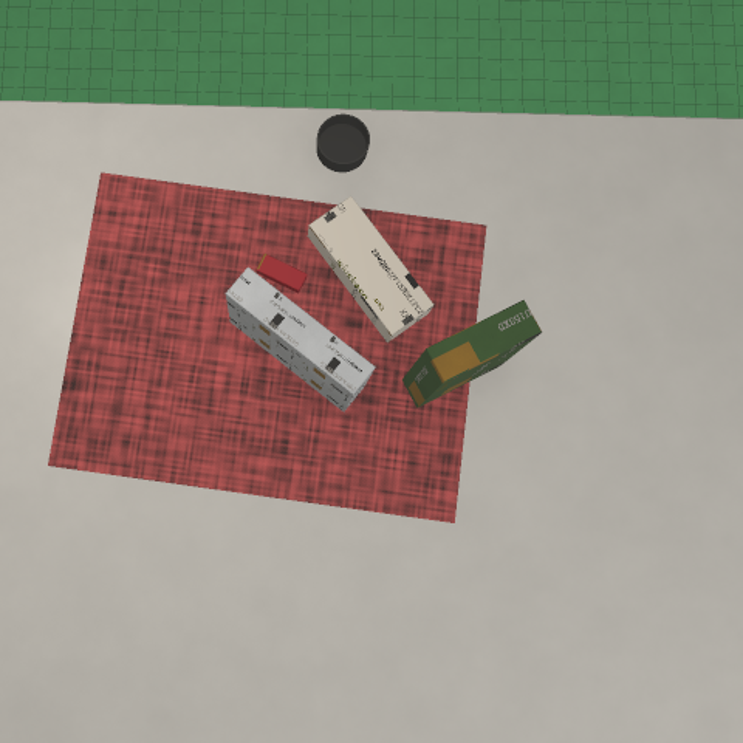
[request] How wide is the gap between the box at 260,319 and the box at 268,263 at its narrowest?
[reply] about 3 centimeters
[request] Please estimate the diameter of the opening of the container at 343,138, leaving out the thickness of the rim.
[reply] about 5 centimeters
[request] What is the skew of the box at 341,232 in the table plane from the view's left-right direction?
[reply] about 53 deg
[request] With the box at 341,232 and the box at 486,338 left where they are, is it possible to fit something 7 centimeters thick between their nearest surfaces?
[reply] no
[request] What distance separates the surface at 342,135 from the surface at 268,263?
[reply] about 17 centimeters
